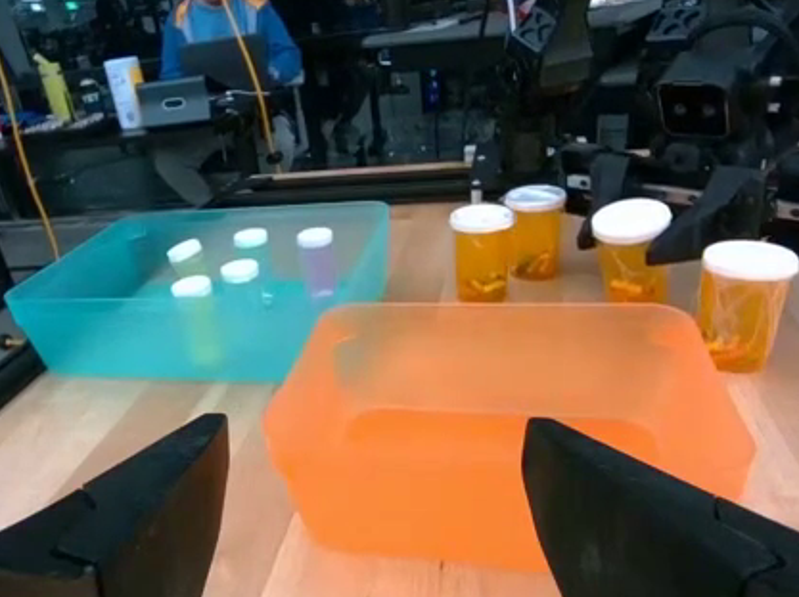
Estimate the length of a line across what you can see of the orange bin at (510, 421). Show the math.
Real size: about 19.0 cm
Edge pixels: (265, 438), (752, 438)
Size in the image = 752 - 265 = 487 px
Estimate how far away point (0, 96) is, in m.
2.297
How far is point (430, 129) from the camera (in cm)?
272.5
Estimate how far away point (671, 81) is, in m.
0.401
